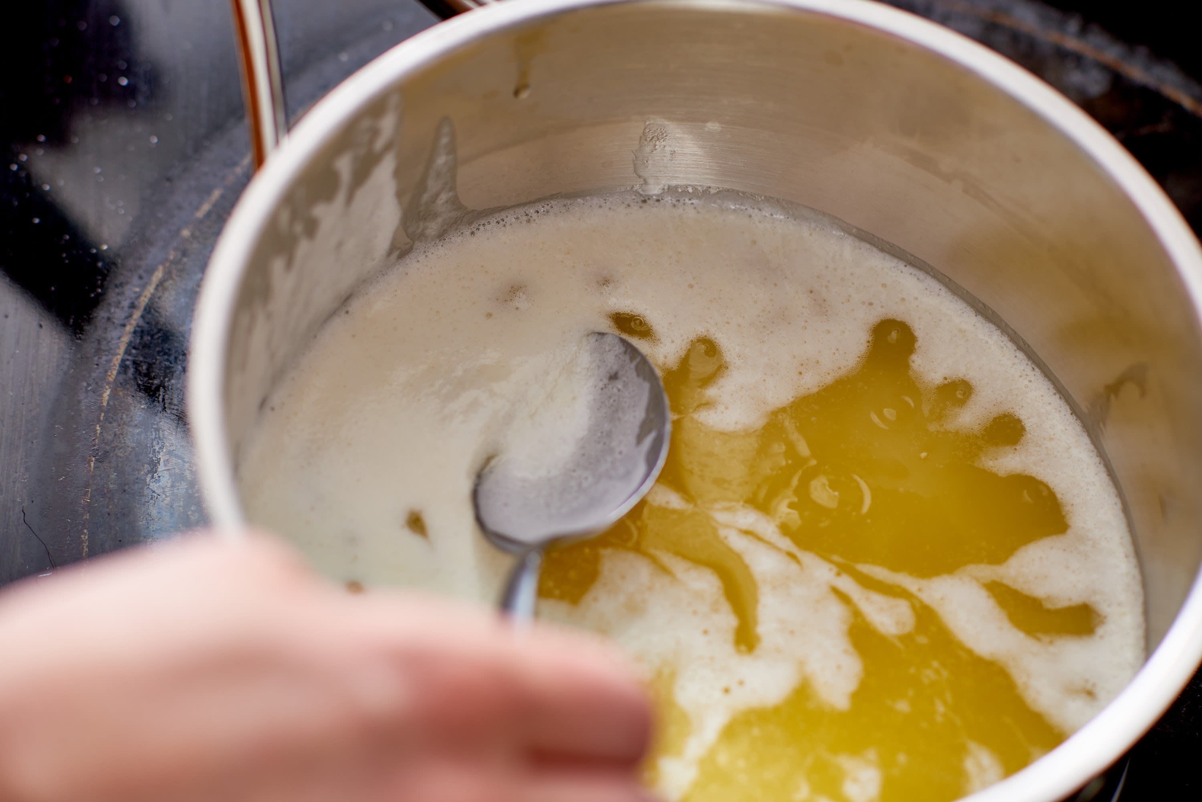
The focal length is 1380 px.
Q: Which of the two, the spoon handle at (523,586) or the metal spoon, is further from the camera?
A: The metal spoon.
Q: Give the 3D distance separating the metal spoon at (583,471) and the spoon handle at (523,586). Answer in mm.
A: Around 43 mm.
